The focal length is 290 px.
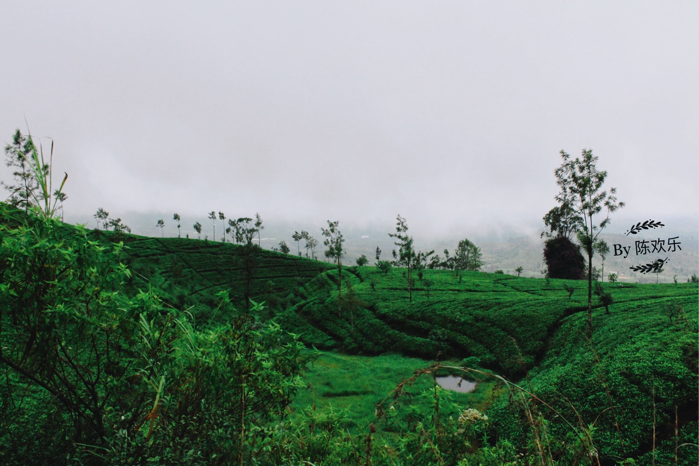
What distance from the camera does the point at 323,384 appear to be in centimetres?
1694

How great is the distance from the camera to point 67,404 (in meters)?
2.09

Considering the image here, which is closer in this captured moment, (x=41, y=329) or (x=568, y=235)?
(x=41, y=329)

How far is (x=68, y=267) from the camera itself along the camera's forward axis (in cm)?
202

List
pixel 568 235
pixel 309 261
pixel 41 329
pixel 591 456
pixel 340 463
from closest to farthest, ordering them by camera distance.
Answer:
1. pixel 41 329
2. pixel 591 456
3. pixel 340 463
4. pixel 568 235
5. pixel 309 261

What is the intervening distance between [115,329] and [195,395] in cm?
79

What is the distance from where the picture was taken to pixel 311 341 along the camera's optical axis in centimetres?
2939

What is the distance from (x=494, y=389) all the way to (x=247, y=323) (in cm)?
219

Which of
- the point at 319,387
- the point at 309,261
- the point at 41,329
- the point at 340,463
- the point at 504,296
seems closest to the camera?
the point at 41,329

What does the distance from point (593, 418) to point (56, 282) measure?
13.2 m

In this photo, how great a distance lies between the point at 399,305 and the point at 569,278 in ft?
129

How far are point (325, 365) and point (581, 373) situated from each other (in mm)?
16039

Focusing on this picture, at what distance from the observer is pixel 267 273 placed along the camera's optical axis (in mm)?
63031

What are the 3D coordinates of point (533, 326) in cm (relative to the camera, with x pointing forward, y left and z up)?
(2197, -1377, -702)

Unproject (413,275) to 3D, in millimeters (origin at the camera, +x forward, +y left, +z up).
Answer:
(49562, -10741, -7142)

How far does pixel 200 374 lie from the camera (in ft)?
7.14

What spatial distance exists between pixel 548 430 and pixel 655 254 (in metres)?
6.18

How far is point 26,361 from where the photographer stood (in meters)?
2.07

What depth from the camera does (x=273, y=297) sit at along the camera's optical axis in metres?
42.5

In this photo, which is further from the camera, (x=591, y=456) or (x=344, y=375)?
(x=344, y=375)

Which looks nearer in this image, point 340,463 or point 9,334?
point 9,334

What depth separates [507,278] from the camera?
48969mm

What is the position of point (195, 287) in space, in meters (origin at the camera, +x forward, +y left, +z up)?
(53.16, 27.83, -9.82)
